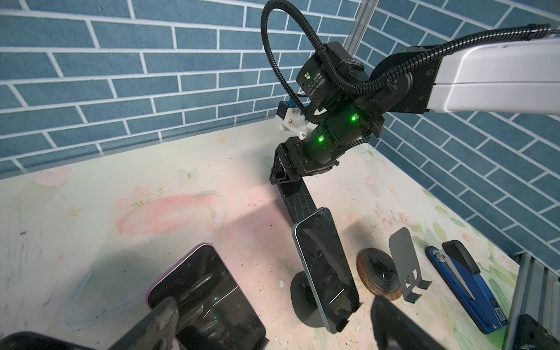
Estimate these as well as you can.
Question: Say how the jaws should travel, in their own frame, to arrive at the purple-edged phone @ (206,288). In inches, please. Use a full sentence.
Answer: Go 2.6 inches to the left, 3.4 inches down and 3.1 inches forward.

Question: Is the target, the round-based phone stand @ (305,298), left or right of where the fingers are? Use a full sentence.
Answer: The side of the gripper that the round-based phone stand @ (305,298) is on is the right.

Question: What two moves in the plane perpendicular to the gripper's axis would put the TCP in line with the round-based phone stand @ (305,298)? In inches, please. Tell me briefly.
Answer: Go 2.3 inches to the right and 8.3 inches down.

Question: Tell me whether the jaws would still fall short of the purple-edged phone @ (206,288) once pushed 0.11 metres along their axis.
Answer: no

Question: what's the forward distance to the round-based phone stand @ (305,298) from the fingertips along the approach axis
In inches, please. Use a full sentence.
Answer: Only counting the approach direction, the round-based phone stand @ (305,298) is forward of the fingertip plane by 6.3 inches.

